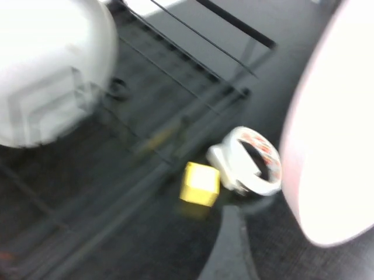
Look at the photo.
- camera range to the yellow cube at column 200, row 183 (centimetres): 46.4
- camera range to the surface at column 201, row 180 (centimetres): 46.7
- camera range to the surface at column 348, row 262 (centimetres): 47.1
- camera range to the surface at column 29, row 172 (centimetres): 45.7
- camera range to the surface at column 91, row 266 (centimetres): 40.2
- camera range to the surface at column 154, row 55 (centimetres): 66.7
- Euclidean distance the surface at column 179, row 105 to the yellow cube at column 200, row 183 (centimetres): 18.1
